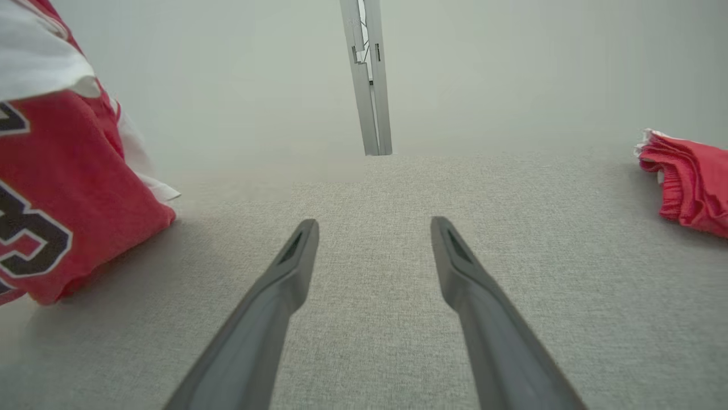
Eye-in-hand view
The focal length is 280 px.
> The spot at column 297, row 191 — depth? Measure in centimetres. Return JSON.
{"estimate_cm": 36.2}
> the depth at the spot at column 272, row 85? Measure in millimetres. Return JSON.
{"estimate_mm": 706}
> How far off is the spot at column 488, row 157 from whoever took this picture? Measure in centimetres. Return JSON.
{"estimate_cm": 38.4}
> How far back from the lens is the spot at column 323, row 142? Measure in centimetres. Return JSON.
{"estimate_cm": 76.7}
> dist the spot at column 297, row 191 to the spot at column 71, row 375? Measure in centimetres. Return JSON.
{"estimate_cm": 25.9}
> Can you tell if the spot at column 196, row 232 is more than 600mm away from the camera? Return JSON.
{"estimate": false}
